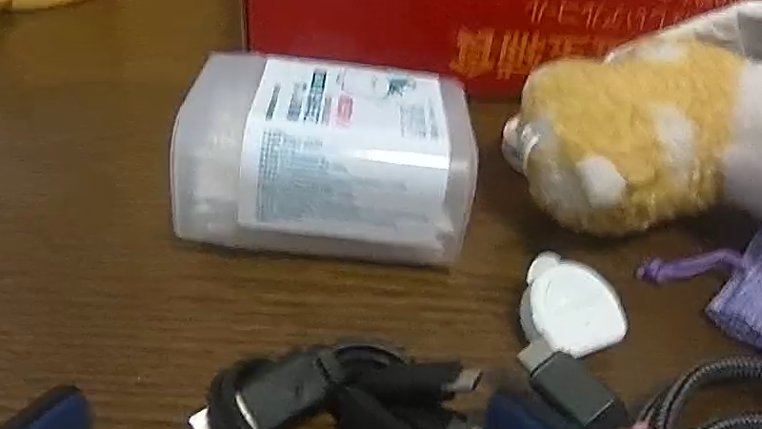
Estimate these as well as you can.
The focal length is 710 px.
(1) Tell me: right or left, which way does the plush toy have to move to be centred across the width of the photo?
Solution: Left.
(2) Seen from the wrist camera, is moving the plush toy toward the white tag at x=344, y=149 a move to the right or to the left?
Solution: Left.
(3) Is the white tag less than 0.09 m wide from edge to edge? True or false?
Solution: True.
